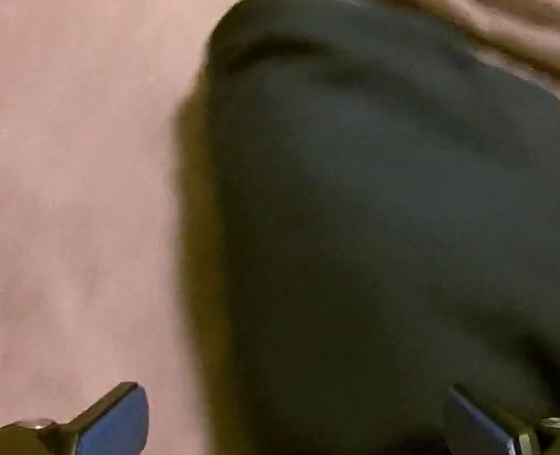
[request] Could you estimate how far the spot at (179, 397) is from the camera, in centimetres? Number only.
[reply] 29.1
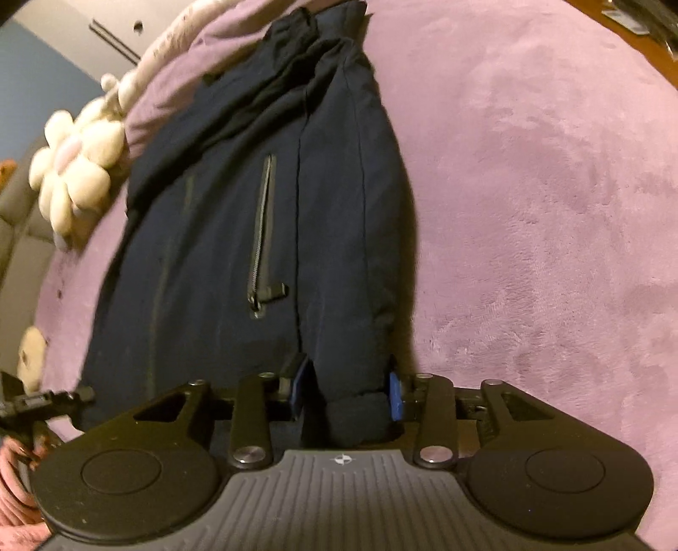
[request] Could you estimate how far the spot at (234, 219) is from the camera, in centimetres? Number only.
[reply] 25.7
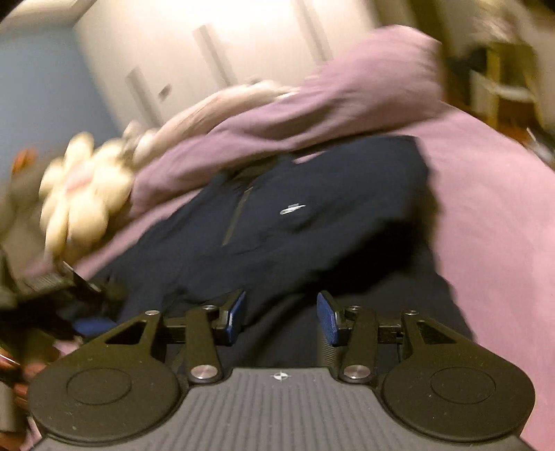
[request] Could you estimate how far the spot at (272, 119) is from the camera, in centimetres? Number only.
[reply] 60.1
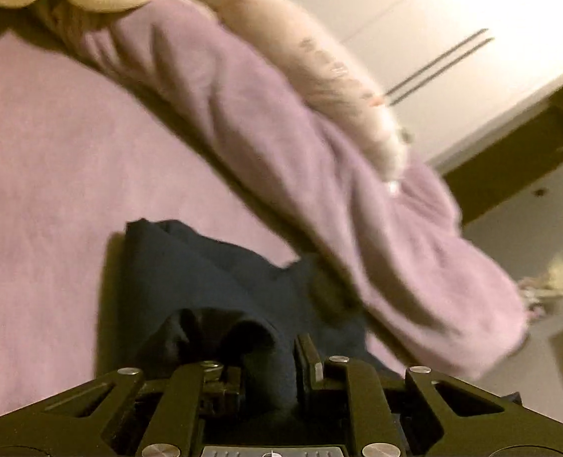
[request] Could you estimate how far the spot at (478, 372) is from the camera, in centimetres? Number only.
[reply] 67.6
